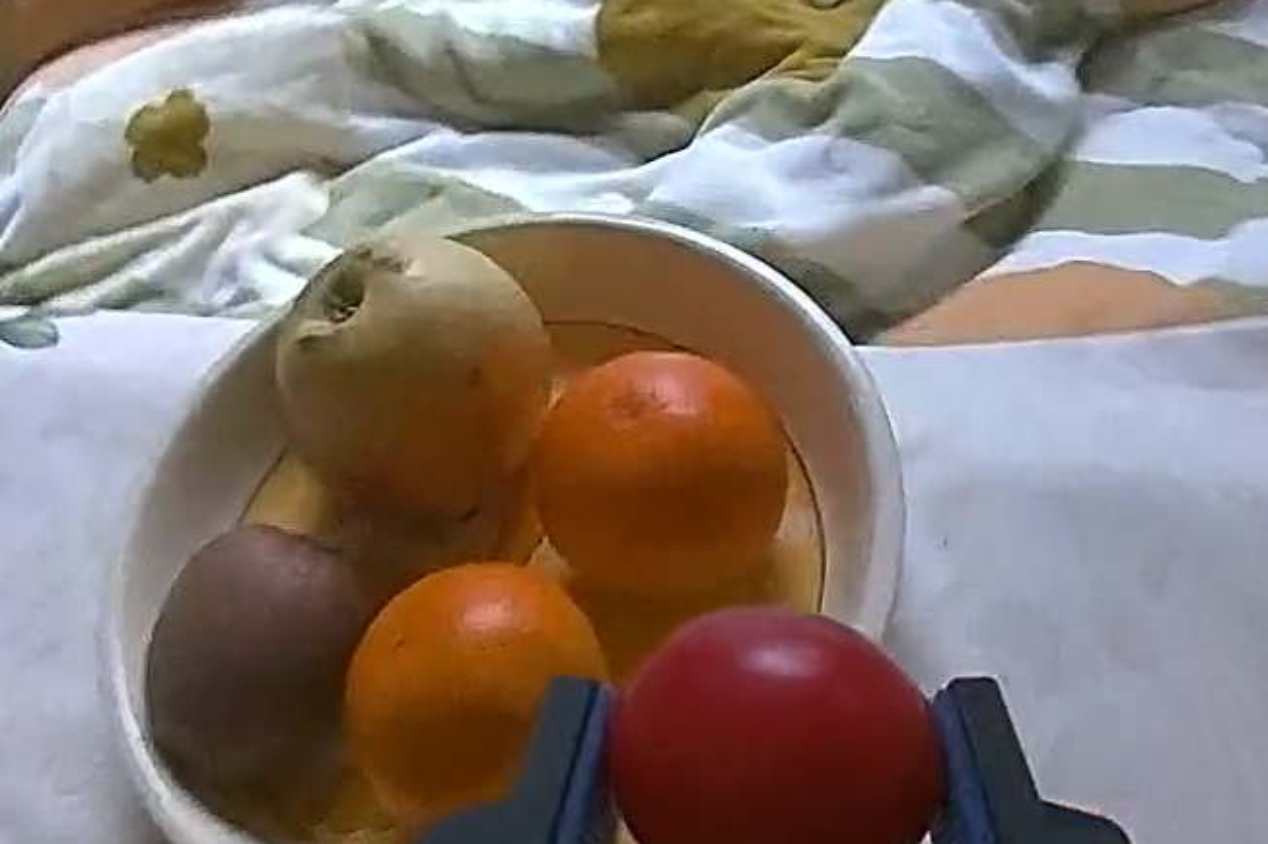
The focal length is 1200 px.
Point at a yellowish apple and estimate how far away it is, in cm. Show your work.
Position in the image: (409, 374)
Endpoints: (329, 491), (497, 267)
Size in pixels = sqrt((497 - 329)**2 + (491 - 267)**2) = 280 px
True size ~ 6.9 cm
Depth = focal length * true size / size in pixels = 1200 * 6.9 / 280 = 29.6 cm
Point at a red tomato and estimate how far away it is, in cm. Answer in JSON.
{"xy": [774, 767], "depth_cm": 10.0}
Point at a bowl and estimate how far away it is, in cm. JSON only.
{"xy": [862, 393], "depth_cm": 27.9}
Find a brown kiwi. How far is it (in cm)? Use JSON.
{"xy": [253, 656], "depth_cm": 24.3}
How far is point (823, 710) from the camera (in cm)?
10.2
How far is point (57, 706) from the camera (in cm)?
29.1
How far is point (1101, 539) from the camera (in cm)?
28.9
